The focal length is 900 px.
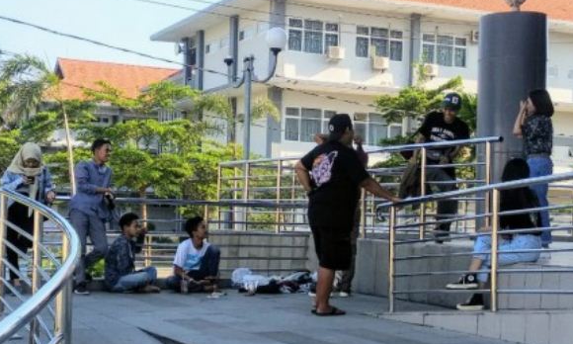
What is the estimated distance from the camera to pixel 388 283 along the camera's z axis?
919cm

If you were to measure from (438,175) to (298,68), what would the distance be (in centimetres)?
2354

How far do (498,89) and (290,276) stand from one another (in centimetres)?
340

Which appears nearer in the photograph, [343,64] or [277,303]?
[277,303]

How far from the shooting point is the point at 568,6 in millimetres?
39049

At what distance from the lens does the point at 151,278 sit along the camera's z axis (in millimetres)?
10655

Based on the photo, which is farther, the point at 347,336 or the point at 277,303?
the point at 277,303

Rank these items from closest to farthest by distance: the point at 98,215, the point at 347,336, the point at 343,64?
the point at 347,336
the point at 98,215
the point at 343,64

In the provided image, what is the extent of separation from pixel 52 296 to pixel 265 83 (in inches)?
1132

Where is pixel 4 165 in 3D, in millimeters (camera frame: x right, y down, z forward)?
(-10744, -244, 34229)

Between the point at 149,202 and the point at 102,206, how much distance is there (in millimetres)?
1712

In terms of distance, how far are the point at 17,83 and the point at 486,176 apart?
24.1 meters

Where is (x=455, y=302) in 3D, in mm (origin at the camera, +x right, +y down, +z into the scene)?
(1579, 1221, 8400)

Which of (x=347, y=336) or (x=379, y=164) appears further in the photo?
(x=379, y=164)

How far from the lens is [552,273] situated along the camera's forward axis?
6928 mm

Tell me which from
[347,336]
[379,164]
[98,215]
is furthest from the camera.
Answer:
[379,164]

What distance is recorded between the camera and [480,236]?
24.6 feet

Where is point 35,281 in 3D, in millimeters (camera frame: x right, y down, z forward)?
(-1861, 808, 6645)

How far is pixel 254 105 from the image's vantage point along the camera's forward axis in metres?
31.0

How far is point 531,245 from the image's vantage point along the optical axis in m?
7.28

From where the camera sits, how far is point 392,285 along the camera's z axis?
819cm

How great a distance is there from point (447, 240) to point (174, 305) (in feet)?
9.20

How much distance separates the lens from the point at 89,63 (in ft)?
165
